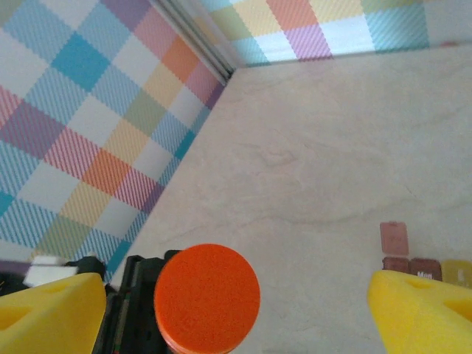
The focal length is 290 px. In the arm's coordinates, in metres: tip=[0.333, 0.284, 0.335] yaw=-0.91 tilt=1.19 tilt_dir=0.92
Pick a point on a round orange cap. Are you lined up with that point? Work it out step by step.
Round orange cap: at (207, 293)
Going straight down, the gripper lands: below the picture
Gap right in the picture ≈ -0.036 m
Gap up in the picture ≈ 0.012 m
Picture right, in the arm's axes = (cos(yaw), sin(yaw)) = (cos(-0.91), sin(-0.91)) = (0.614, -0.790)
Picture up, in the arm's axes = (-sin(yaw), cos(yaw)) = (0.790, 0.614)
Move = gap right × picture right + gap up × picture up = -0.036 × (0.614, -0.790) + 0.012 × (0.790, 0.614) = (-0.013, 0.036) m
Goal = tip + move = (0.333, 0.284) + (-0.013, 0.036) = (0.320, 0.320) m
Length of the move = √((-0.013)² + 0.036²) = 0.038 m
Lined up (within 0.02 m)? 0.038 ≥ 0.02, so no
